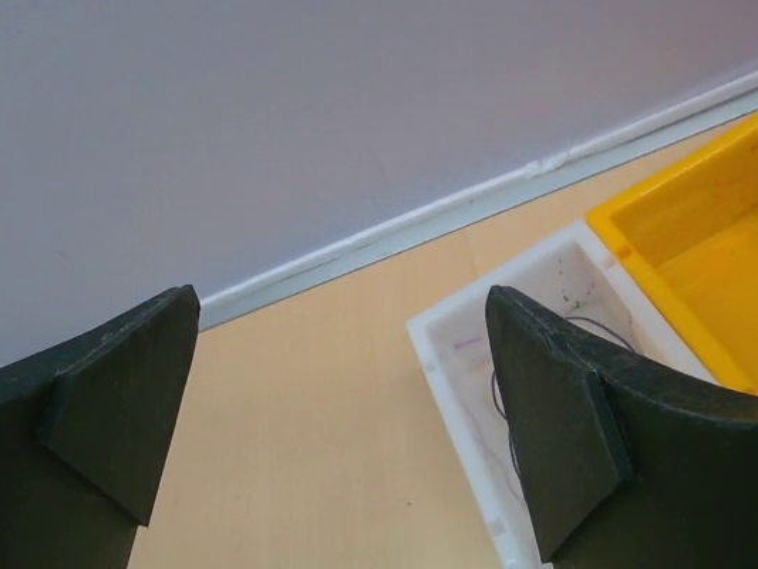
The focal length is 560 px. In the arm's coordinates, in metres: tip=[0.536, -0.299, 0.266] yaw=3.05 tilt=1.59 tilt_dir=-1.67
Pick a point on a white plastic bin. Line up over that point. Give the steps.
White plastic bin: pixel (568, 270)
Where the gripper would land: (554, 509)
Offset right in the picture ≈ 0.047 m
Offset up in the picture ≈ 0.117 m
Picture right, in the arm's axes = (cos(yaw), sin(yaw)) = (cos(3.05), sin(3.05)) = (-0.996, 0.091)
Picture up, in the arm's axes = (-sin(yaw), cos(yaw)) = (-0.091, -0.996)
Move = offset right × picture right + offset up × picture up = 0.047 × (-0.996, 0.091) + 0.117 × (-0.091, -0.996) = (-0.057, -0.112) m
Target = tip + move = (0.536, -0.299) + (-0.057, -0.112) = (0.479, -0.411) m
Length of the move = √((-0.057)² + (-0.112)²) = 0.126 m
Lined up already (within 0.02 m)? 0.126 ≥ 0.02, so no
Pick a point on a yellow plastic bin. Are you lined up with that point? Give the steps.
Yellow plastic bin: pixel (714, 235)
Where the gripper would land: (554, 509)
Offset right in the picture ≈ 0.134 m
Offset up in the picture ≈ 0.139 m
Picture right, in the arm's axes = (cos(yaw), sin(yaw)) = (cos(3.05), sin(3.05)) = (-0.996, 0.091)
Picture up, in the arm's axes = (-sin(yaw), cos(yaw)) = (-0.091, -0.996)
Move = offset right × picture right + offset up × picture up = 0.134 × (-0.996, 0.091) + 0.139 × (-0.091, -0.996) = (-0.146, -0.126) m
Target = tip + move = (0.536, -0.299) + (-0.146, -0.126) = (0.390, -0.425) m
Length of the move = √((-0.146)² + (-0.126)²) = 0.193 m
Lined up (within 0.02 m)? 0.193 ≥ 0.02, so no
